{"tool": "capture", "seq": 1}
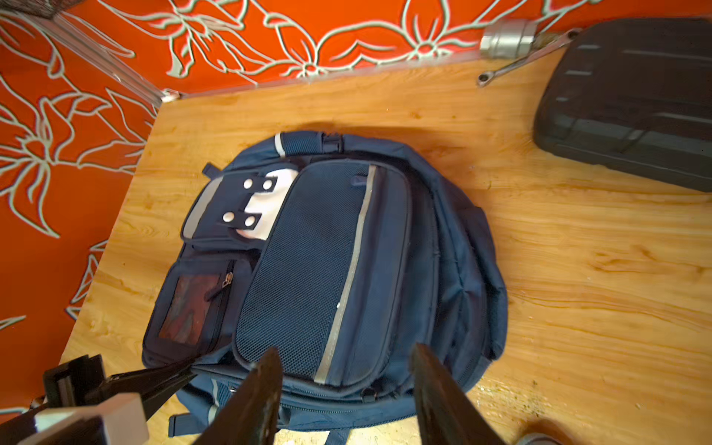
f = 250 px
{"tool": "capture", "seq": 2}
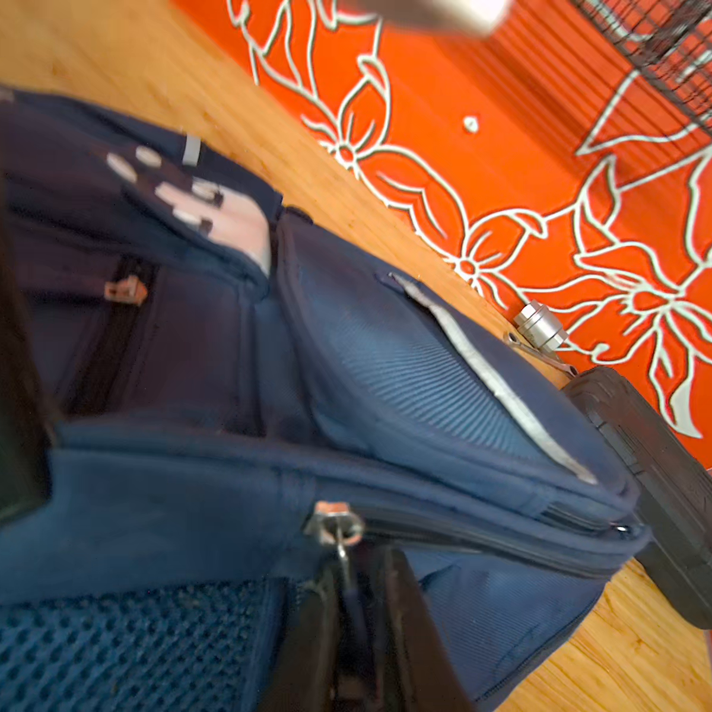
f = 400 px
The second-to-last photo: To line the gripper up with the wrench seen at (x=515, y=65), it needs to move 0.251 meters right.
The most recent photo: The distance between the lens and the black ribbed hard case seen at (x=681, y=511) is 0.385 meters.
